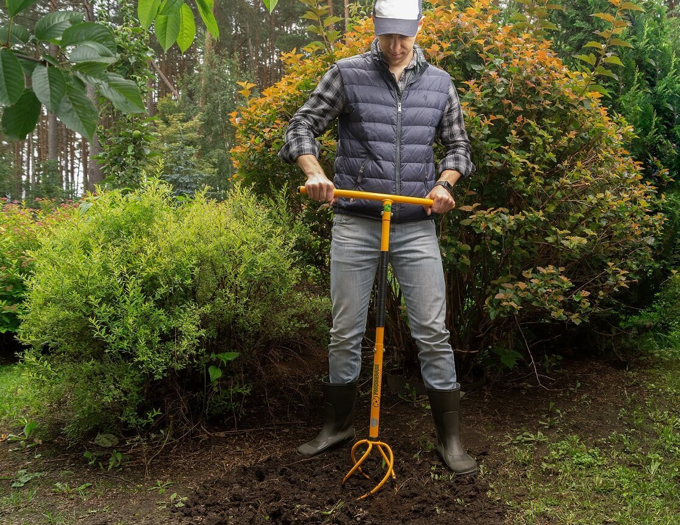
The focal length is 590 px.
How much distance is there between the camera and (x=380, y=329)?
2.85 meters

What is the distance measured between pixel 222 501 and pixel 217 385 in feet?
2.84

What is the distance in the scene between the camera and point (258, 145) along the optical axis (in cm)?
408

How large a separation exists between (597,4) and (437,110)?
3129 millimetres

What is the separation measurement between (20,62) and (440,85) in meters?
2.27

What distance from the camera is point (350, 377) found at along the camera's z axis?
3.08 m

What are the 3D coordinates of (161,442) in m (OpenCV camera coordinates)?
(-1.00, 1.01, 3.30)

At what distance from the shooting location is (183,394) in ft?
11.2

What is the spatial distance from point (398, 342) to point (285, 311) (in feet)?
2.98

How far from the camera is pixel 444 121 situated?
10.2 ft

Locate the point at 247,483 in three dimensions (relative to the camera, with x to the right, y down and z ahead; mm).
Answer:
(-441, 1054, 2825)

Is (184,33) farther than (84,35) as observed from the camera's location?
Yes

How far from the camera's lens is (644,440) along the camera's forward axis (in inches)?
132

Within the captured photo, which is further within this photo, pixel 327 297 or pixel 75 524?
pixel 327 297

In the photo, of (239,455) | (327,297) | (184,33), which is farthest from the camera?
(327,297)

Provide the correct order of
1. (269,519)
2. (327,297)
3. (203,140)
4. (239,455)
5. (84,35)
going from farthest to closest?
(203,140), (327,297), (239,455), (269,519), (84,35)

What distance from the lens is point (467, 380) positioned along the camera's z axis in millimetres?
4106

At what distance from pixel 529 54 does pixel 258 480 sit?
278 centimetres

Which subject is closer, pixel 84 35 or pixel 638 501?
pixel 84 35

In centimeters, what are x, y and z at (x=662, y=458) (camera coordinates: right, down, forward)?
(172, 104, 316)

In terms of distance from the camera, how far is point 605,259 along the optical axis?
3772 millimetres

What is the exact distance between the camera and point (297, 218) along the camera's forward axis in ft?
13.5

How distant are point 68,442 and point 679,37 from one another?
615cm
